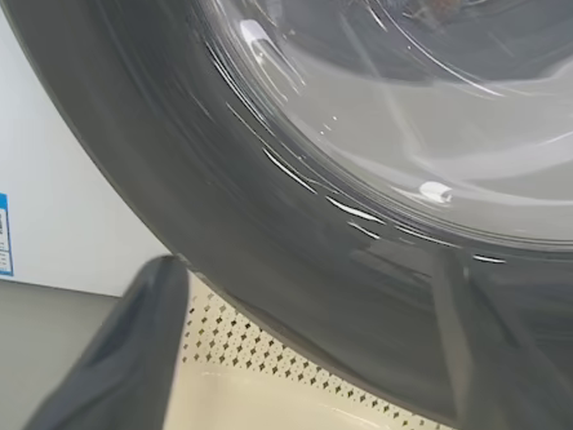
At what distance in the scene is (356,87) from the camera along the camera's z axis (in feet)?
1.35

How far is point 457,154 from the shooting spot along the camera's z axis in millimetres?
442

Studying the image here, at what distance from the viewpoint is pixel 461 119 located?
0.43 meters

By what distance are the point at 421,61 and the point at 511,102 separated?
0.237 feet

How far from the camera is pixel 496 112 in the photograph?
427 millimetres

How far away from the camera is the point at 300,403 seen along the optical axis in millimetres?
572

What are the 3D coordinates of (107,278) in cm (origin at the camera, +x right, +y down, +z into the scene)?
(-14.8, 5.2, 54.2)

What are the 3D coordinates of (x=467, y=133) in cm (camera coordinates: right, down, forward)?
(12.9, -5.7, 43.5)

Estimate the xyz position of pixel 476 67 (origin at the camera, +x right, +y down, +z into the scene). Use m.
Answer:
(0.128, -0.098, 0.407)

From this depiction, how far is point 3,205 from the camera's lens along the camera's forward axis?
471 millimetres

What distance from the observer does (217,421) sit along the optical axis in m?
0.55

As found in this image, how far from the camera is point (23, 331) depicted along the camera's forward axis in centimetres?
54.5

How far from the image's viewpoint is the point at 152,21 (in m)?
0.32
